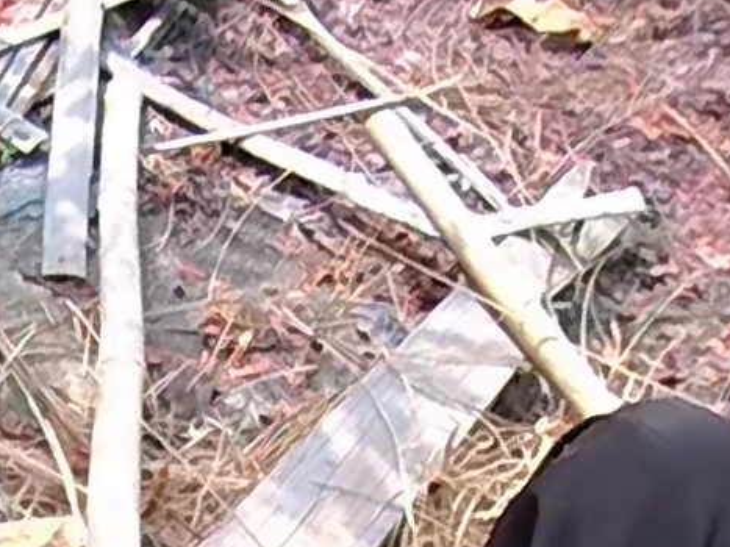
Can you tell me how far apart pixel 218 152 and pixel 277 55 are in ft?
0.985

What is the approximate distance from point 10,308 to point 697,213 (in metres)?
0.838

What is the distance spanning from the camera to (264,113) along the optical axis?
1.411 m

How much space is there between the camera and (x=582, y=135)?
142.5cm

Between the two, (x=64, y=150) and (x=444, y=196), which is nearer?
(x=444, y=196)

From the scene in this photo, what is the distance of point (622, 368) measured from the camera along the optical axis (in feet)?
3.603

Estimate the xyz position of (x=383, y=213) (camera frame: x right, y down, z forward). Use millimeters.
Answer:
(20, -68, 1223)

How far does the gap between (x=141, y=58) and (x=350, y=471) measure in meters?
0.784

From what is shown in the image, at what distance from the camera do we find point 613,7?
187.5 centimetres

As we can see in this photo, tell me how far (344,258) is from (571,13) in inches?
31.18

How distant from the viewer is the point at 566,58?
166.5cm

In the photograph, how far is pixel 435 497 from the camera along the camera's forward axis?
0.855 meters

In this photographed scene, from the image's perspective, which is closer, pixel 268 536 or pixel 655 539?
pixel 655 539

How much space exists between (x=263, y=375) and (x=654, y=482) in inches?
26.13

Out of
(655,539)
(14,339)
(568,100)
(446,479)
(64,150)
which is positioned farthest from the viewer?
(568,100)

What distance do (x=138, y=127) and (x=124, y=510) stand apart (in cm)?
65.6

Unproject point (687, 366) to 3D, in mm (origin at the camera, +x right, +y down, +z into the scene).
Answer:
(330, 97, 1130)

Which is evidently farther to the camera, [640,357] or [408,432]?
[640,357]

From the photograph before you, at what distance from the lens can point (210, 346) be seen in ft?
3.504

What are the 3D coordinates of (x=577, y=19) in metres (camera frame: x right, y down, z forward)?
(0.334, -0.401, 1.760)

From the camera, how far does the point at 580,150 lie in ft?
4.604

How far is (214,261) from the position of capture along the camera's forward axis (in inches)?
46.15

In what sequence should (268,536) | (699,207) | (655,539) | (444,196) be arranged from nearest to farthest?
(655,539) < (268,536) < (444,196) < (699,207)
